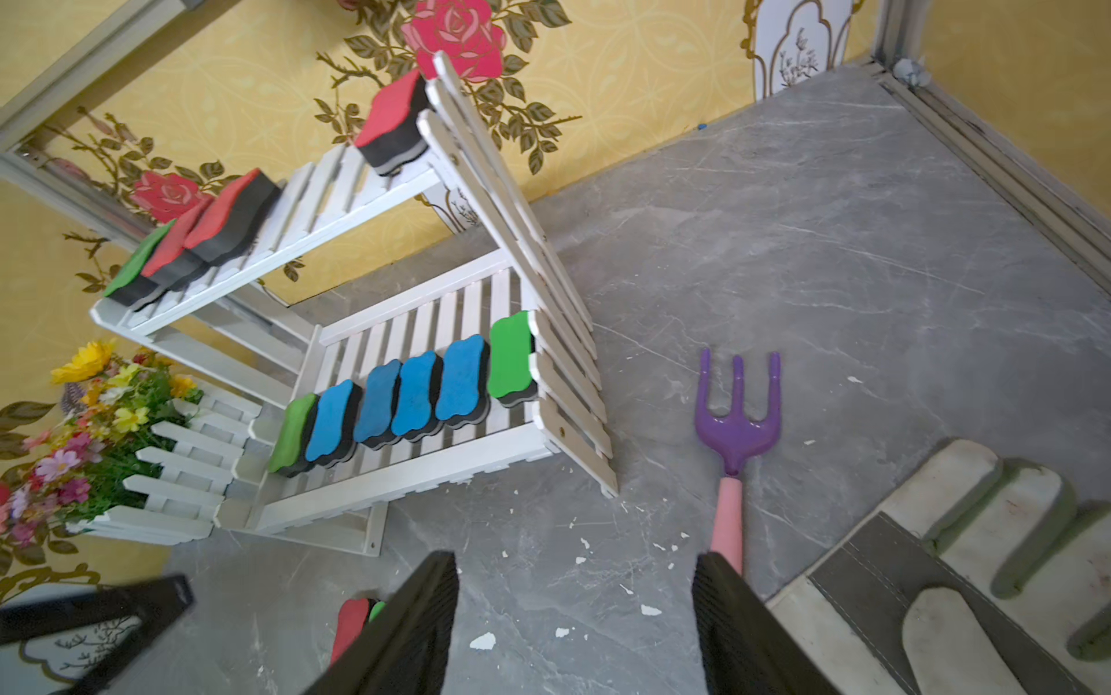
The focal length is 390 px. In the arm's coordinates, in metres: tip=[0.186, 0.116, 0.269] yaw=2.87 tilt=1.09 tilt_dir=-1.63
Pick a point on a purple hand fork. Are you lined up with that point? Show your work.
Purple hand fork: at (738, 438)
Going straight down, the gripper lands at: (698, 612)
Error right in the picture ≈ 0.056 m
Error up in the picture ≈ 0.122 m
Picture right, in the arm's axes = (cos(yaw), sin(yaw)) = (cos(2.87), sin(2.87)) = (-0.963, 0.268)
Picture up, in the arm's axes = (-sin(yaw), cos(yaw)) = (-0.268, -0.963)
Move = error right × picture right + error up × picture up = 0.056 × (-0.963, 0.268) + 0.122 × (-0.268, -0.963) = (-0.087, -0.102) m
Target = tip + move = (0.186, 0.116) + (-0.087, -0.102) = (0.099, 0.014) m
Length of the move = √((-0.087)² + (-0.102)²) = 0.134 m
Lined up (within 0.02 m)? 0.134 ≥ 0.02, so no
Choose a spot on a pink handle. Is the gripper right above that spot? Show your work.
Pink handle: at (731, 517)
Going straight down, the gripper lands at: (698, 612)
Error right in the picture ≈ 0.037 m
Error up in the picture ≈ 0.059 m
Picture right, in the arm's axes = (cos(yaw), sin(yaw)) = (cos(2.87), sin(2.87)) = (-0.963, 0.268)
Picture up, in the arm's axes = (-sin(yaw), cos(yaw)) = (-0.268, -0.963)
Move = error right × picture right + error up × picture up = 0.037 × (-0.963, 0.268) + 0.059 × (-0.268, -0.963) = (-0.051, -0.047) m
Target = tip + move = (0.186, 0.116) + (-0.051, -0.047) = (0.135, 0.069) m
Length of the move = √((-0.051)² + (-0.047)²) = 0.069 m
Lined up (within 0.02 m)? 0.069 ≥ 0.02, so no
